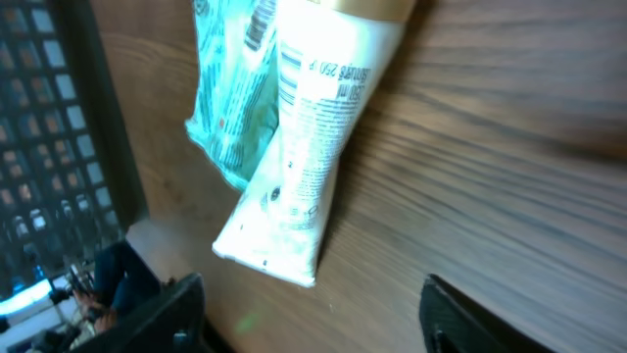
Operator: If a person has spotted the white tube @ 338,45, is looking leftward in the picture the right advice for finding the teal packet @ 231,124?
Robot: Yes.
Operator: When handing tools across in bottom-to-top image order, which of the white tube @ 338,45 or the teal packet @ 231,124 passes over last?
Robot: The white tube.
Operator: In pixel coordinates with the origin at the top-left and y increasing downward, which has the smaller y value: the teal packet @ 231,124 or the white tube @ 338,45?
Robot: The white tube.
